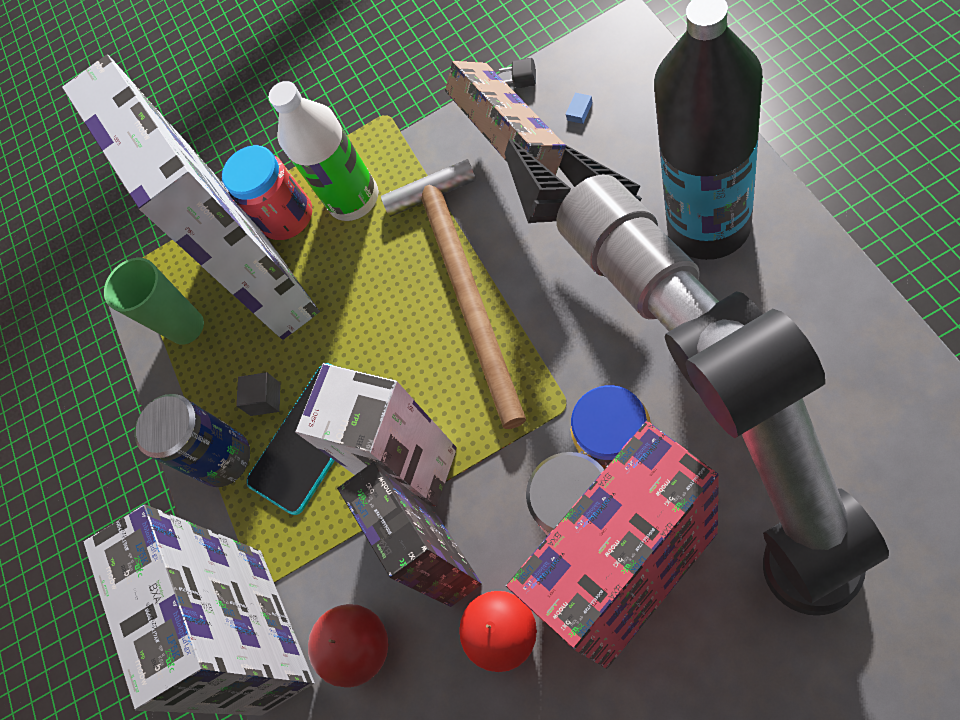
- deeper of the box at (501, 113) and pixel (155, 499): pixel (155, 499)
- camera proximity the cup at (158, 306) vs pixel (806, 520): pixel (806, 520)
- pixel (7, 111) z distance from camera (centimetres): 221.9
